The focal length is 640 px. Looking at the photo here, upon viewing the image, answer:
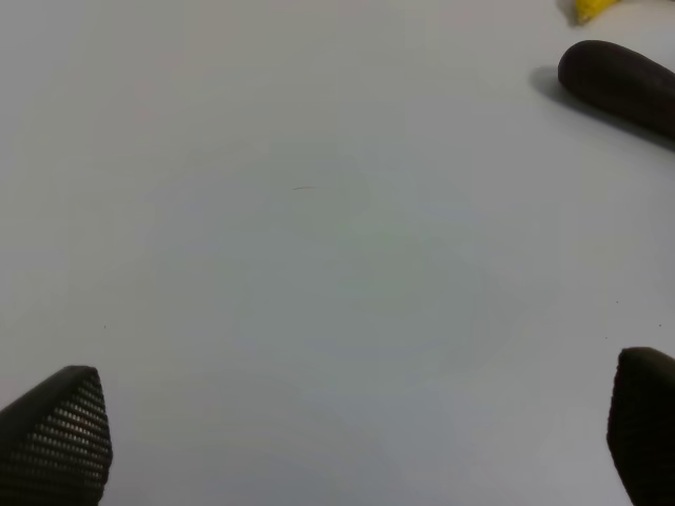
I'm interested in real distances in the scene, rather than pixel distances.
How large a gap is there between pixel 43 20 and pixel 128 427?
0.377 m

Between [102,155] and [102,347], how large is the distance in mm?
155

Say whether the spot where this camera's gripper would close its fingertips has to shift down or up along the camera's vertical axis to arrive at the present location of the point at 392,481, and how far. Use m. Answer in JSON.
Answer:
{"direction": "down", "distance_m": 0.096}

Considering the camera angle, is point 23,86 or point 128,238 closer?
point 128,238

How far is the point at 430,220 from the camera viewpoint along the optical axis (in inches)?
17.50

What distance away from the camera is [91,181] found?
461 millimetres

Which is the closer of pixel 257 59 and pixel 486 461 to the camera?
pixel 486 461

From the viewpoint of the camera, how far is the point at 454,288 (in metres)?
0.416

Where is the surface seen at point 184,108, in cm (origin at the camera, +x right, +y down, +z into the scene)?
(-12.1, -11.3, 50.1)

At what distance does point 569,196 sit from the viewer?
45.5cm

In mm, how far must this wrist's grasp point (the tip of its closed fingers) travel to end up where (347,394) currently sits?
264

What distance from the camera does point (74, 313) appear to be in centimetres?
40.6

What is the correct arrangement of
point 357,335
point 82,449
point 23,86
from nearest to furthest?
point 82,449 → point 357,335 → point 23,86

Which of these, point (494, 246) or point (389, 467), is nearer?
point (389, 467)

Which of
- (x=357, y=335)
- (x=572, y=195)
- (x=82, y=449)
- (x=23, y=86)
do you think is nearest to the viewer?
(x=82, y=449)

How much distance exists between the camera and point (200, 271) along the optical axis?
423 mm

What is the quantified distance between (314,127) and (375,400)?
219 mm

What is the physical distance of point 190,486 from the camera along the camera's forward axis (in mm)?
351

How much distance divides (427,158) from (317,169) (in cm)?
8.1

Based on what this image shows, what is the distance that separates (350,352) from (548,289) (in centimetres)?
13.5

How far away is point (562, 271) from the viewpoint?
423 mm

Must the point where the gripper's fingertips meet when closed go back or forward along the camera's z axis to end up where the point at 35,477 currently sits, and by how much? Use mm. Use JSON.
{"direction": "back", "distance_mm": 29}

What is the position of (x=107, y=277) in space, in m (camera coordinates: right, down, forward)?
(-0.151, 0.015, 0.420)

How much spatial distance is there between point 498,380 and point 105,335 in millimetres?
239

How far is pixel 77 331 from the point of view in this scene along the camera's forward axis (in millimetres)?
400

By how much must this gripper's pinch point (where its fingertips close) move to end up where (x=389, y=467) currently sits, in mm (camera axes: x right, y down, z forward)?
(23, 90, 236)

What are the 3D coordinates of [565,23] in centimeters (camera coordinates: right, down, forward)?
(19.2, -19.7, 55.5)
